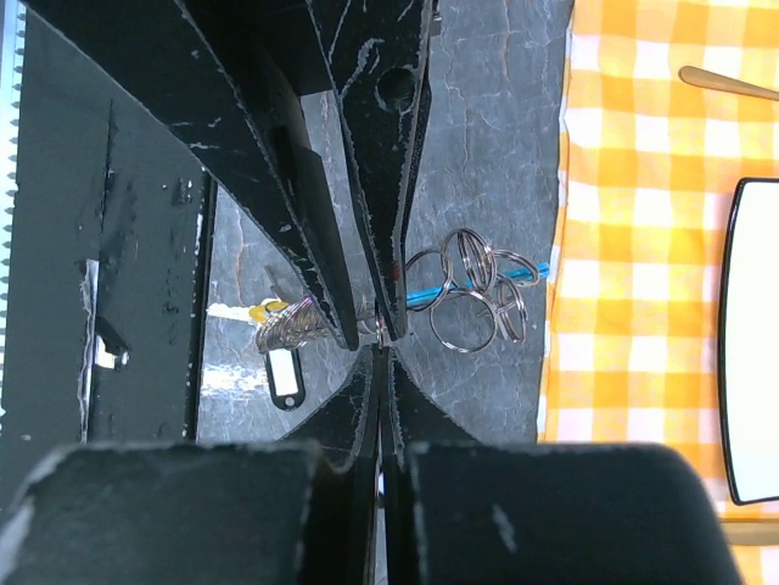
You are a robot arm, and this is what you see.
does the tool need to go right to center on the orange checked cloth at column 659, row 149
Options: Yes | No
Yes
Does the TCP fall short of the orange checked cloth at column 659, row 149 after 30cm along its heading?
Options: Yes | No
No
